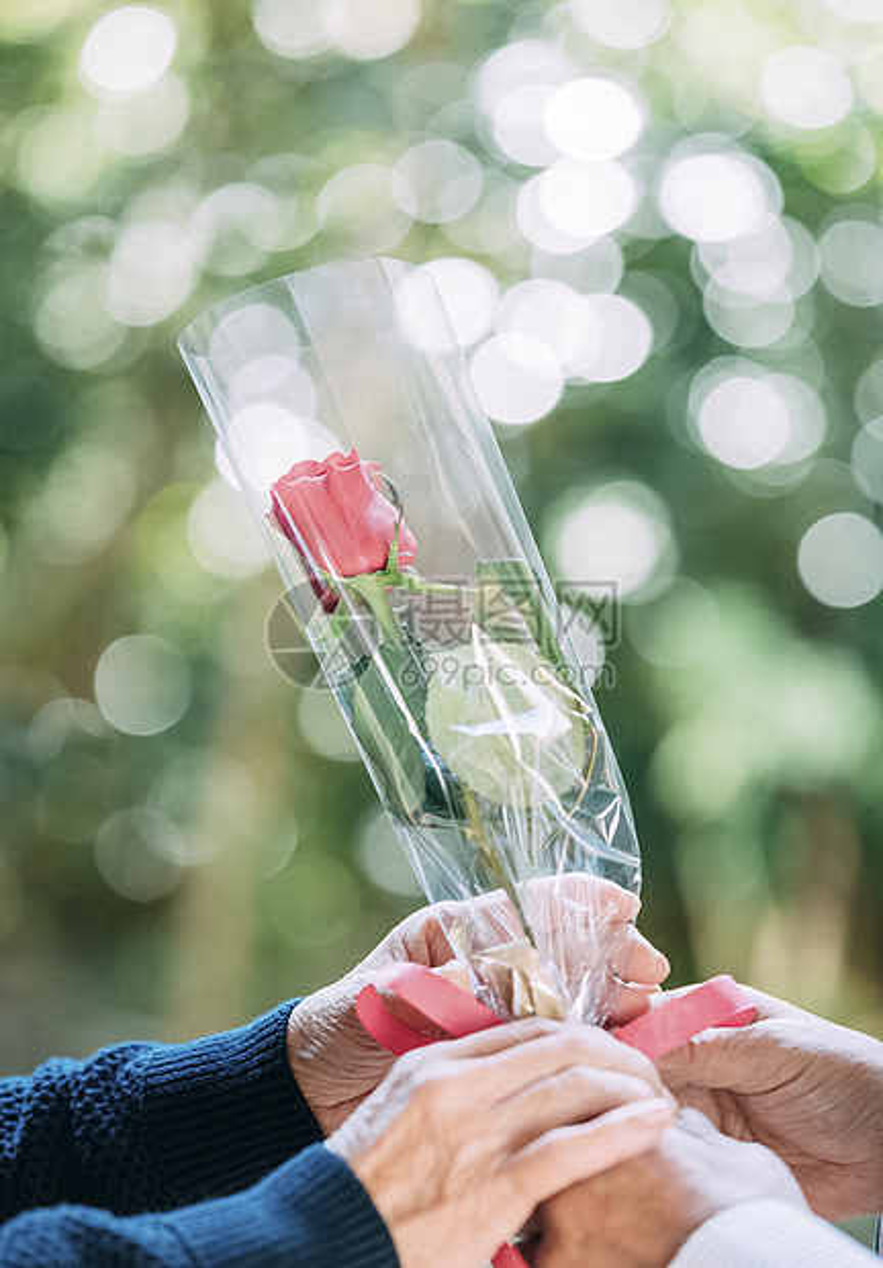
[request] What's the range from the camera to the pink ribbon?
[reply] Roughly 788 mm from the viewpoint.
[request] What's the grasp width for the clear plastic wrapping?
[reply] Somewhere near 107 mm.
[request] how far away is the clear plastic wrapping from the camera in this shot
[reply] Around 792 mm.
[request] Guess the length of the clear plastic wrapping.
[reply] Around 357 mm, longest side.
